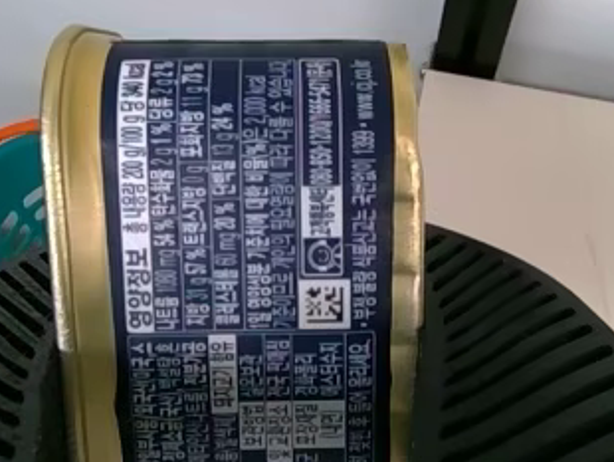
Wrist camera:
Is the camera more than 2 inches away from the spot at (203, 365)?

Yes

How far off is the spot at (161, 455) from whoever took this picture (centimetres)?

10.4

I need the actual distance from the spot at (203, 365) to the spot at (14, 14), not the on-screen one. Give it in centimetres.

59.2

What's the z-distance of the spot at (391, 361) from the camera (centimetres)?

10.3

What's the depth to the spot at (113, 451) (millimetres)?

104

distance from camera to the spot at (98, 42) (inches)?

3.9

